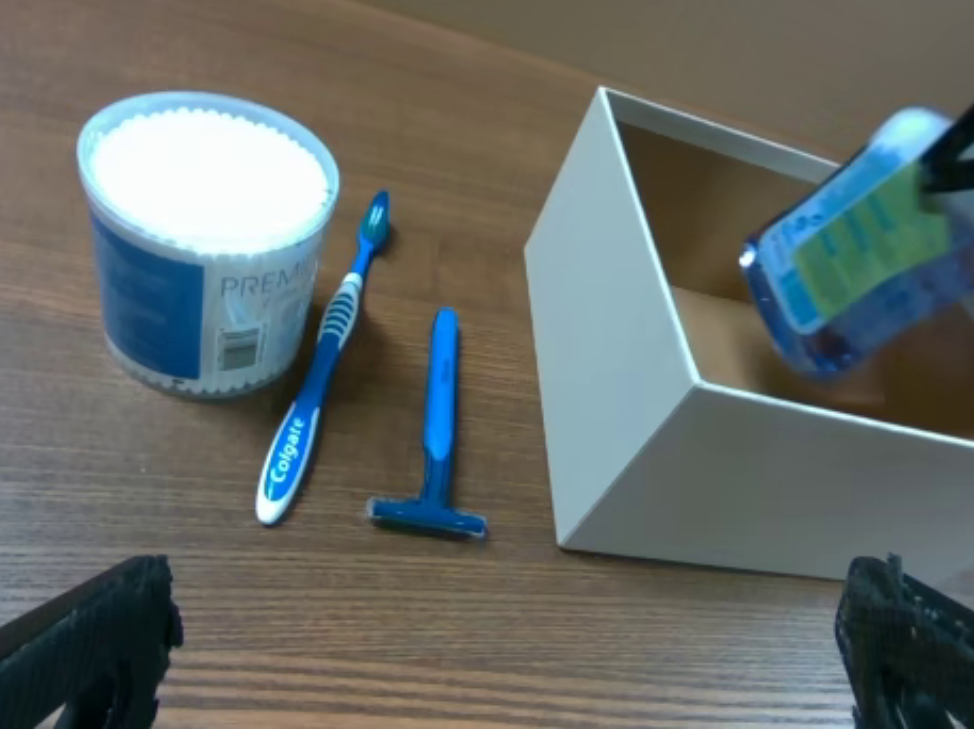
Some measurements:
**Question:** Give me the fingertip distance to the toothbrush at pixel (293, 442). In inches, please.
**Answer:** 6.7

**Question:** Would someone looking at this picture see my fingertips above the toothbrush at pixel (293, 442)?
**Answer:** no

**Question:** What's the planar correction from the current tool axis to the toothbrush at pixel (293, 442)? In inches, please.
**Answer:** left by 3.0, then down by 2.6

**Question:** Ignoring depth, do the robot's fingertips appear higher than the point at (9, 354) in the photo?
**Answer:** no

